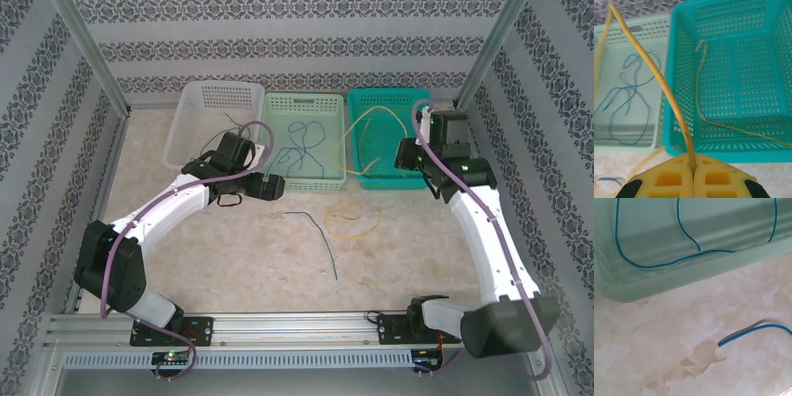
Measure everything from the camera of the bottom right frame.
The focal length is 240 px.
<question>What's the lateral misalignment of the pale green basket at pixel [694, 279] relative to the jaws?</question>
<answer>Left 0.7 cm.</answer>
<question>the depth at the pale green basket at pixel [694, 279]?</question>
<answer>15.7 cm.</answer>
